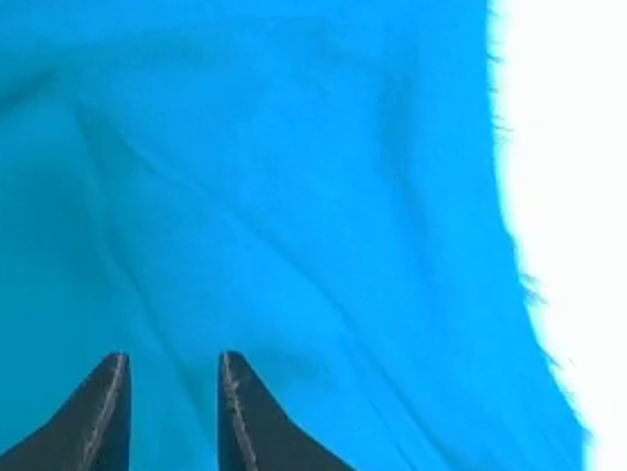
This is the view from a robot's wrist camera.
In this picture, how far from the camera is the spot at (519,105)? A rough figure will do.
Roughly 228 mm

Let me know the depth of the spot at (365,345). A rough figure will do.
Roughly 224 mm

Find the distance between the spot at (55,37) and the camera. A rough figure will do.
Roughly 181 mm

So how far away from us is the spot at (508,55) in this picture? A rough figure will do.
Roughly 224 mm

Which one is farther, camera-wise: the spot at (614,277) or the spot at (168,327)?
The spot at (614,277)

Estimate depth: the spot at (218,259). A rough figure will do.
Roughly 203 mm

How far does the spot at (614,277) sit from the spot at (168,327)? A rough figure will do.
Roughly 121 mm

